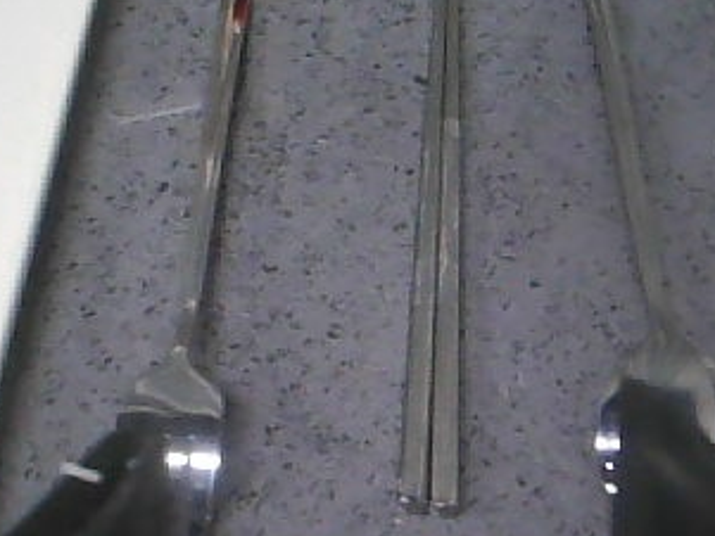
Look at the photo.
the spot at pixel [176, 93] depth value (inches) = 13.2
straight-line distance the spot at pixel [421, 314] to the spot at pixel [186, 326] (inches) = 2.3
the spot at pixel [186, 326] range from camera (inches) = 11.6
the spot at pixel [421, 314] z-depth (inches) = 11.7
